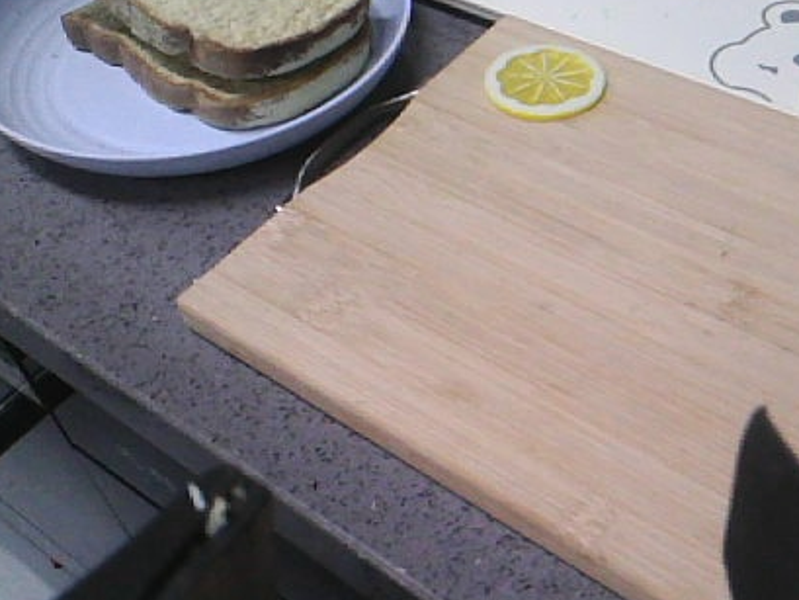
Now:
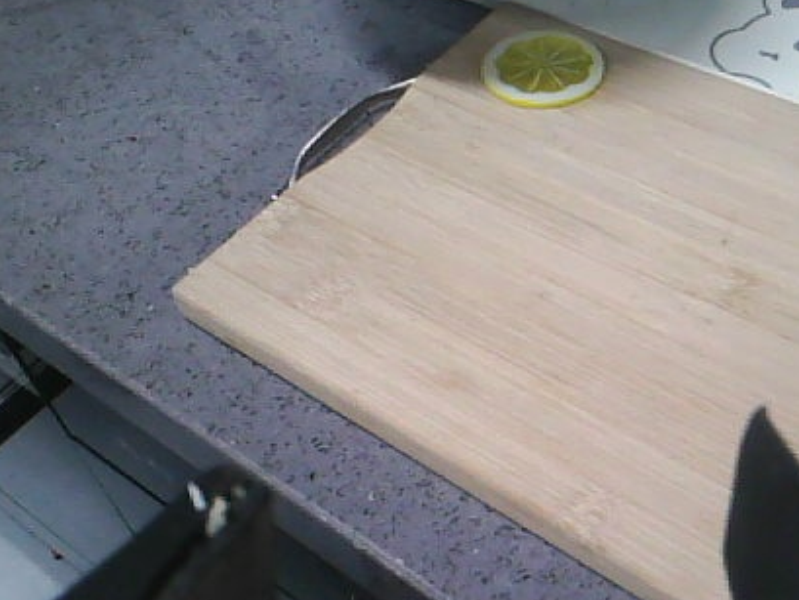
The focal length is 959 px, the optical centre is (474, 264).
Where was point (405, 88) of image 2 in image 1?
[407, 101]
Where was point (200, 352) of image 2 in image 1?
[204, 362]
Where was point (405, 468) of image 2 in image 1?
[408, 478]
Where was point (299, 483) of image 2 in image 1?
[302, 493]
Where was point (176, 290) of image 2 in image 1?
[180, 300]
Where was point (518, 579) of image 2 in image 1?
[520, 588]
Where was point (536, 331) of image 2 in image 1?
[538, 342]
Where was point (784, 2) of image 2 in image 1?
[783, 17]
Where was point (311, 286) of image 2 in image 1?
[315, 297]
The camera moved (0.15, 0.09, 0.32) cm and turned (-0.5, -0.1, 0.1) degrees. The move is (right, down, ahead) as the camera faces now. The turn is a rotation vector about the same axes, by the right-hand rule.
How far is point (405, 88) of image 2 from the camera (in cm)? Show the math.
Match in image 1: (407, 101)
Lens distortion: small
Corrected for the turn = (407, 101) rotated by (0.5, 0.1, -0.1) degrees = (408, 93)
Parallax in y = 93 - 88 = 5 px, too small to triangulate
Depth ≈ 47.7 cm
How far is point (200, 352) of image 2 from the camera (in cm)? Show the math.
Match in image 1: (204, 362)
Lens distortion: small
Corrected for the turn = (204, 362) rotated by (0.5, 0.1, -0.1) degrees = (206, 354)
Parallax in x = 206 - 200 = 6 px, too small to triangulate
Depth ≈ 37.8 cm
